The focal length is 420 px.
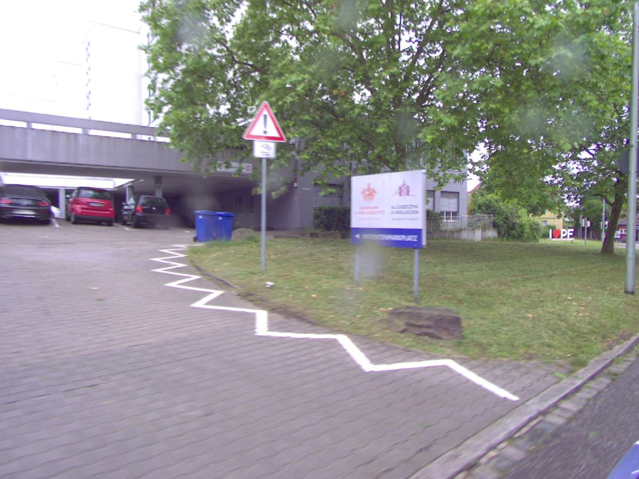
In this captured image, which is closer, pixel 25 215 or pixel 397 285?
pixel 397 285

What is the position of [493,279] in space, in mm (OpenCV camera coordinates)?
(3973, 879, 9686)

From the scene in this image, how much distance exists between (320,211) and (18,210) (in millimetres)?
13323

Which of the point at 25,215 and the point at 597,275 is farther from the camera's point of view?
the point at 25,215

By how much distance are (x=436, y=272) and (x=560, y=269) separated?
535 cm

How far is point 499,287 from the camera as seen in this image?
343 inches

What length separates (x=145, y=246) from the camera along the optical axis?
38.1 ft

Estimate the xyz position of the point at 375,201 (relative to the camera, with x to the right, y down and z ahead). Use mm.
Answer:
(975, -644, 7347)

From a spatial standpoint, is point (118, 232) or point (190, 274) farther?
point (118, 232)

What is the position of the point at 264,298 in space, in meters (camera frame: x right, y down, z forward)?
(-0.88, 0.90, 6.72)

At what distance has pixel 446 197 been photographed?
32569 millimetres

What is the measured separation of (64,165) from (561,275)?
1950cm

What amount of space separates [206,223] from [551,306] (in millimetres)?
10788

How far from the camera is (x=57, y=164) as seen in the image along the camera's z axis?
18.1 metres

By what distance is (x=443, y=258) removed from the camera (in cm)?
1297

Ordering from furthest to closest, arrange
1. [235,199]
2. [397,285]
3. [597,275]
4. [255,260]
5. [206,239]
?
1. [235,199]
2. [206,239]
3. [597,275]
4. [255,260]
5. [397,285]

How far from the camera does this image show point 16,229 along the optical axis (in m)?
14.0

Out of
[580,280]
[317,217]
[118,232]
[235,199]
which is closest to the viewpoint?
[580,280]

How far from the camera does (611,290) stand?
9.06m

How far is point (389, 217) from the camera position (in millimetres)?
7139

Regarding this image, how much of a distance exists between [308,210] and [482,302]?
1829 centimetres

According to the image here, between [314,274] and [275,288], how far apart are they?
4.40 ft

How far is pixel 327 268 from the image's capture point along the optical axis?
9.48m
